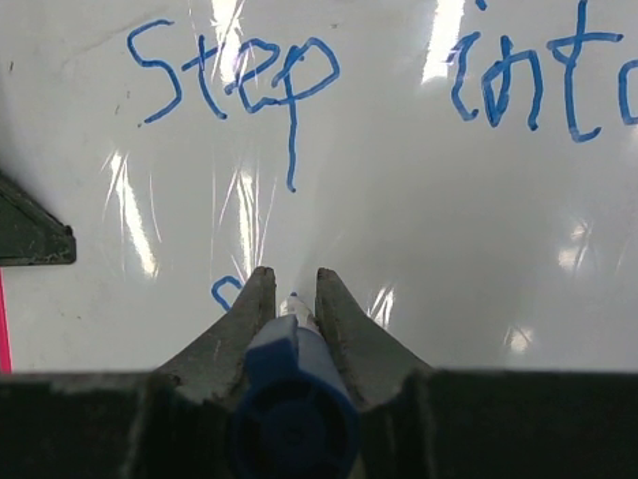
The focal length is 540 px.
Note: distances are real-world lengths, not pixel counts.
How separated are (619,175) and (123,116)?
184mm

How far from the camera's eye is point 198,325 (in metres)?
0.226

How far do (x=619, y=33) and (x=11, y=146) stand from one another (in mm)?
239

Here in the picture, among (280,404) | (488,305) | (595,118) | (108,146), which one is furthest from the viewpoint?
(108,146)

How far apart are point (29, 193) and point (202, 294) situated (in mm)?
91

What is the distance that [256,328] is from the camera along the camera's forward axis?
0.101 m

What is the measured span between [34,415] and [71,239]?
21.6 centimetres

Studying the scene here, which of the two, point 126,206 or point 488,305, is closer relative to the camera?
point 488,305

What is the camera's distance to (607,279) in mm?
186

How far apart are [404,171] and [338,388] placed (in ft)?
0.448

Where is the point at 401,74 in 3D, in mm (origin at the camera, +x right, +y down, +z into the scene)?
(29, -58, 185)

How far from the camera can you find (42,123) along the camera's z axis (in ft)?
0.724

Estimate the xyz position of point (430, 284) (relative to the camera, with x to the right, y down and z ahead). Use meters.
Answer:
(0.041, 0.016, 0.200)

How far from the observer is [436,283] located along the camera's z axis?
199 mm

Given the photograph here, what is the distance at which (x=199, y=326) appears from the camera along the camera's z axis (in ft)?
0.740

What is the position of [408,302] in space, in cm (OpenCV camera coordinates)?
(3.3, 2.3, 20.3)

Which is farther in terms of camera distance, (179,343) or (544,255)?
(179,343)

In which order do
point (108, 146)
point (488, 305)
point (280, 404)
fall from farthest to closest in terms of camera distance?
1. point (108, 146)
2. point (488, 305)
3. point (280, 404)

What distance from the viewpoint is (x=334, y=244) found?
20.4cm

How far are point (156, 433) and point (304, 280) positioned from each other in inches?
6.80

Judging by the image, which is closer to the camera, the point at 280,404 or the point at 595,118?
the point at 280,404

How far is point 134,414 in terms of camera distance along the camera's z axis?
34 mm

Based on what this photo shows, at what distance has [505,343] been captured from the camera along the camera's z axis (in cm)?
19.8
